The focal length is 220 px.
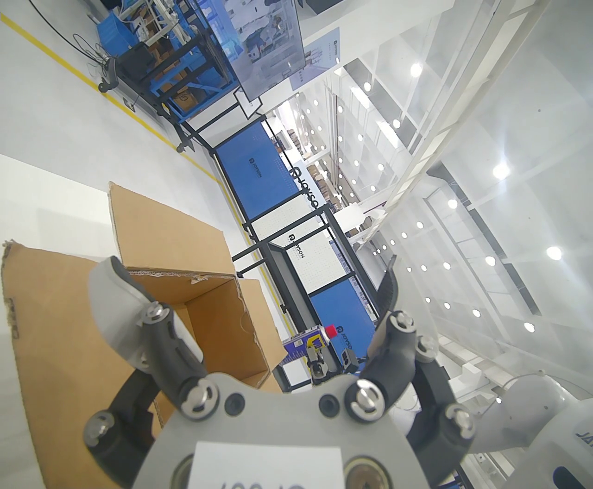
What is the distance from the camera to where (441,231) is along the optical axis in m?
5.163

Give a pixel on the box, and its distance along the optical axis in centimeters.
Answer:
[194, 301], 54.8 centimeters

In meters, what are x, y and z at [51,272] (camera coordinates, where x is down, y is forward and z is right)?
(0.019, 0.166, -0.186)

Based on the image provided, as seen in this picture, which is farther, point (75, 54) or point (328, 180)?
point (328, 180)

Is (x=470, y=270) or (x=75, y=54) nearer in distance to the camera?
(x=75, y=54)

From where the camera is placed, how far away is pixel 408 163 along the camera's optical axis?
16.201 feet

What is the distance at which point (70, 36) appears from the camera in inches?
61.33

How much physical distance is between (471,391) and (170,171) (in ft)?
23.057

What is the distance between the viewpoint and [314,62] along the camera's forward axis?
3140 mm

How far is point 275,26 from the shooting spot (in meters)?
2.013

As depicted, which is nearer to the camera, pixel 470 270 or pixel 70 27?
pixel 70 27

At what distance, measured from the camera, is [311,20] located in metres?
2.745

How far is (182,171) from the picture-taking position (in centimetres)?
239.8

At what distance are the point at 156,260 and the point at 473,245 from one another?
6139 mm

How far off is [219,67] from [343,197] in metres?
4.396

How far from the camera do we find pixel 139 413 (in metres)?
0.074

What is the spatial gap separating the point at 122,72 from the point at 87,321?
2.692 m

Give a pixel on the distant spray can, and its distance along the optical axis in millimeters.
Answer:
(308, 340), 633 millimeters

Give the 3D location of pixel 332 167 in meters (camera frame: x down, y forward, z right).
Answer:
(-2.093, 5.700, 1.266)
